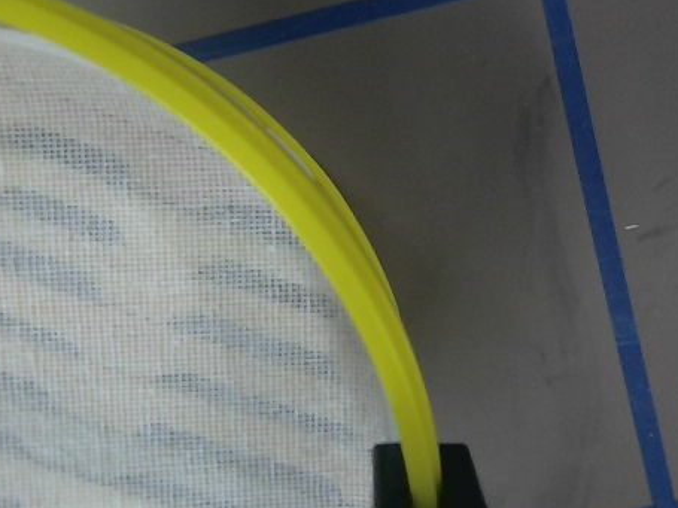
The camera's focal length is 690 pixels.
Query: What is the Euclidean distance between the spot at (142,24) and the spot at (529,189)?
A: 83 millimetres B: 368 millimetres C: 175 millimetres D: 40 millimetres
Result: C
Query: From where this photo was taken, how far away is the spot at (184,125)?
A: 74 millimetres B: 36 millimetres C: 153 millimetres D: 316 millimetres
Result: C
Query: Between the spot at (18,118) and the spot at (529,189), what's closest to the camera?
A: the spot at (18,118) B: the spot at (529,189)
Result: A
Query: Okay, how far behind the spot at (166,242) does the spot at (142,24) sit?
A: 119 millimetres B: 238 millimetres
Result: A
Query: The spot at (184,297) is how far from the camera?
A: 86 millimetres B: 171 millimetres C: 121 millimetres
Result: B
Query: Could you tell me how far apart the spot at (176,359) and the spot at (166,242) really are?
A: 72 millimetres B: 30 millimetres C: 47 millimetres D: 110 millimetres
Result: B
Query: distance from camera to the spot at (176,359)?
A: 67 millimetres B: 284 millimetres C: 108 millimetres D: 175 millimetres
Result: D
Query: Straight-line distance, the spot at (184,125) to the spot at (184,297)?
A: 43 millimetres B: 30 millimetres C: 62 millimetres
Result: A
